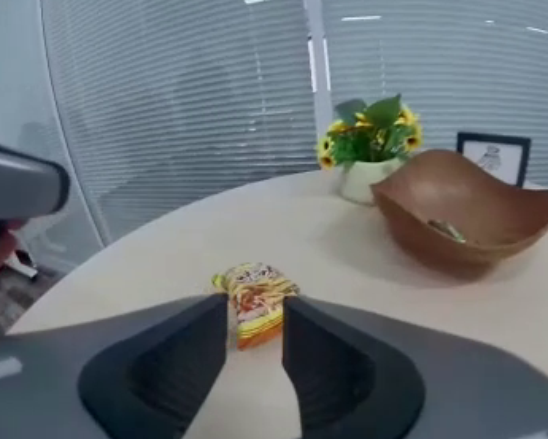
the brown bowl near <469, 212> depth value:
309 mm
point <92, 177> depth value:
906 mm
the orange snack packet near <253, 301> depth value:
214 mm
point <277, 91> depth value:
624 mm
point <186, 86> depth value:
649 mm
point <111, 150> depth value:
816 mm
